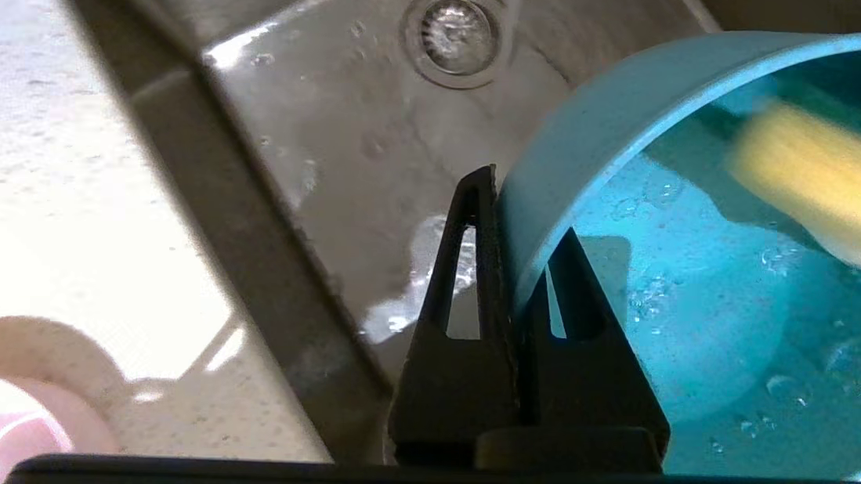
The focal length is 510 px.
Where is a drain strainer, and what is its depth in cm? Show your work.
Location: (449, 20)
Endpoints: (403, 32), (499, 38)
Apparent span = √((499 - 403)² + (38 - 32)²) = 96 px
Real span ≈ 9.2 cm
Distance = focal length · real span / apparent span = 510 · 9.2 / 96 = 48.9 cm
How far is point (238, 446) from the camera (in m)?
0.226
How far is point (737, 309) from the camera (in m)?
0.154
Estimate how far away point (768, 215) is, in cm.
14.8
